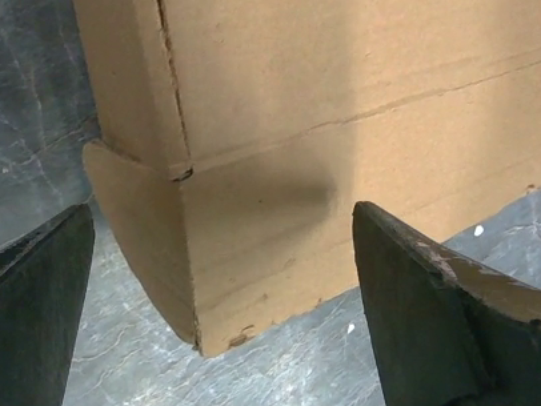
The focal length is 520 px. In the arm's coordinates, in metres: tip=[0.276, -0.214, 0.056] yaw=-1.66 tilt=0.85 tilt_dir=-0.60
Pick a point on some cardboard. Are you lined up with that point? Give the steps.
Cardboard: pixel (332, 19)
Spot straight below the gripper: (215, 215)
Error right in the picture ≈ 0.020 m
Error up in the picture ≈ 0.053 m
Picture right, in the arm's axes = (cos(yaw), sin(yaw)) = (cos(-1.66), sin(-1.66)) = (-0.089, -0.996)
Picture up, in the arm's axes = (-sin(yaw), cos(yaw)) = (0.996, -0.089)
Move = error right × picture right + error up × picture up = 0.020 × (-0.089, -0.996) + 0.053 × (0.996, -0.089) = (0.051, -0.025) m
Target = tip + move = (0.276, -0.214) + (0.051, -0.025) = (0.327, -0.239) m
Length of the move = √(0.051² + (-0.025)²) = 0.057 m
Lined up (within 0.02 m)? 0.057 ≥ 0.02, so no
